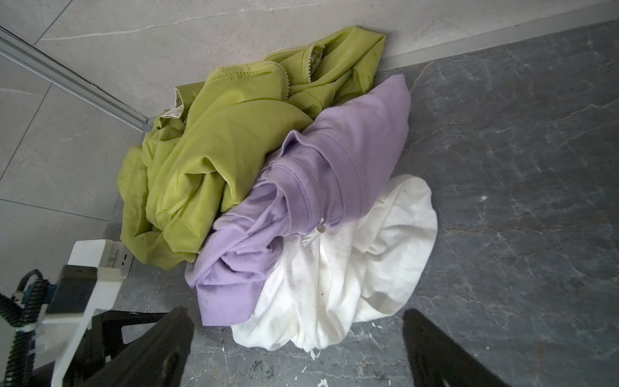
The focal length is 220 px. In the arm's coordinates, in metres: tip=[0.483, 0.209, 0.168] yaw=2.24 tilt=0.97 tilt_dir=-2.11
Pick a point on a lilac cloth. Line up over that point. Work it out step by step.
Lilac cloth: pixel (334, 168)
Spot straight below the gripper: (359, 303)
Error right in the image ≈ 0.006 m (as if seen from straight overhead; perspective puts the point's pixel left of the landing spot)
Error up in the image ≈ 0.097 m
Image right, in the arm's axes = (cos(yaw), sin(yaw)) = (cos(2.24), sin(2.24)) = (-0.620, 0.784)
Image up, in the arm's axes = (-sin(yaw), cos(yaw)) = (-0.784, -0.620)
Move = error right × image right + error up × image up = 0.006 × (-0.620, 0.784) + 0.097 × (-0.784, -0.620) = (-0.080, -0.055) m
Target = tip + move = (0.483, 0.209) + (-0.080, -0.055) = (0.403, 0.154) m
Length of the move = √((-0.080)² + (-0.055)²) = 0.097 m
Lined up to begin with (within 0.02 m)? 0.097 ≥ 0.02, so no
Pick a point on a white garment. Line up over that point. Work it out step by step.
White garment: pixel (352, 268)
Spot straight below the gripper: (359, 303)
Error right in the image ≈ 0.000 m
Error up in the image ≈ 0.028 m
Image right, in the arm's axes = (cos(yaw), sin(yaw)) = (cos(2.24), sin(2.24)) = (-0.620, 0.784)
Image up, in the arm's axes = (-sin(yaw), cos(yaw)) = (-0.784, -0.620)
Move = error right × image right + error up × image up = 0.000 × (-0.620, 0.784) + 0.028 × (-0.784, -0.620) = (-0.022, -0.017) m
Target = tip + move = (0.483, 0.209) + (-0.022, -0.017) = (0.461, 0.192) m
Length of the move = √((-0.022)² + (-0.017)²) = 0.028 m
Lined up to begin with (within 0.02 m)? 0.028 ≥ 0.02, so no
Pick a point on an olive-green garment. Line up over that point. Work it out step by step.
Olive-green garment: pixel (200, 168)
Spot straight below the gripper: (359, 303)
Error right in the image ≈ -0.093 m
Error up in the image ≈ 0.099 m
Image right, in the arm's axes = (cos(yaw), sin(yaw)) = (cos(2.24), sin(2.24)) = (-0.620, 0.784)
Image up, in the arm's axes = (-sin(yaw), cos(yaw)) = (-0.784, -0.620)
Move = error right × image right + error up × image up = -0.093 × (-0.620, 0.784) + 0.099 × (-0.784, -0.620) = (-0.020, -0.134) m
Target = tip + move = (0.483, 0.209) + (-0.020, -0.134) = (0.463, 0.075) m
Length of the move = √((-0.020)² + (-0.134)²) = 0.135 m
Lined up to begin with (within 0.02 m)? 0.135 ≥ 0.02, so no
